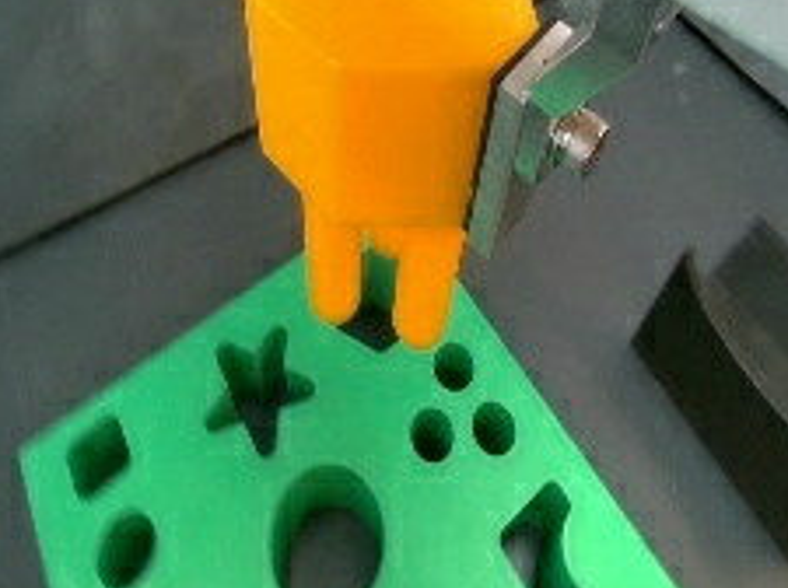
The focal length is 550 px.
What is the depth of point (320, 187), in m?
0.14
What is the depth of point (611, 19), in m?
0.09
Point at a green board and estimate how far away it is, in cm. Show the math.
Pixel: (173, 502)
Edge pixels: (26, 467), (586, 467)
Size in the image = 586 - 26 = 560 px
Real size ≈ 27.5 cm
Distance from the camera = focal length * real size / size in the image = 550 * 27.5 / 560 = 27.0 cm
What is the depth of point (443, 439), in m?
0.29
